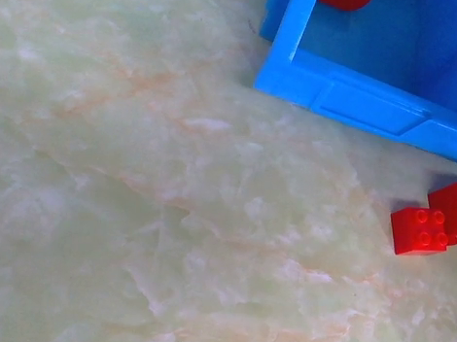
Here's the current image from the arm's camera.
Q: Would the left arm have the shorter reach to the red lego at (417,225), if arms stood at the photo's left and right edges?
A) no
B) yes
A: A) no
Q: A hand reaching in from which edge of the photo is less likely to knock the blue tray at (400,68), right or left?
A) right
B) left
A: B) left
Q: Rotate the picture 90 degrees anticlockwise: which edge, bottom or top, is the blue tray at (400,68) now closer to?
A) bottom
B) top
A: B) top
